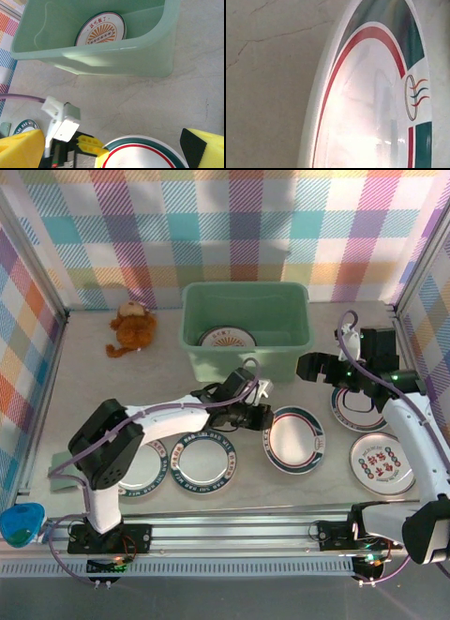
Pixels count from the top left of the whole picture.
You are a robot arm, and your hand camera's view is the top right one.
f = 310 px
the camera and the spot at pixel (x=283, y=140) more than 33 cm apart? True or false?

false

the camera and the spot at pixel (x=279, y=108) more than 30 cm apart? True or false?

false

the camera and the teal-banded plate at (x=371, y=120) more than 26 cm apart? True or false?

false

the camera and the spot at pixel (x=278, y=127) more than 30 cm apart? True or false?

false

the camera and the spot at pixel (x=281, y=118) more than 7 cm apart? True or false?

true

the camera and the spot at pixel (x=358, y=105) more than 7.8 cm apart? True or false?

true

